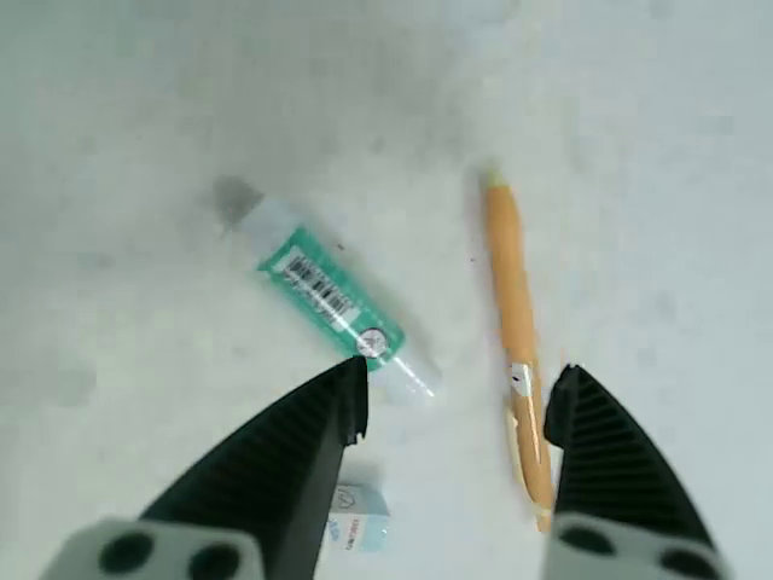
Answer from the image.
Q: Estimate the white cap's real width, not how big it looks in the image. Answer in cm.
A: 2.0 centimetres
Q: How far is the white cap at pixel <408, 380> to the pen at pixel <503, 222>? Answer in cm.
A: 6.6 centimetres
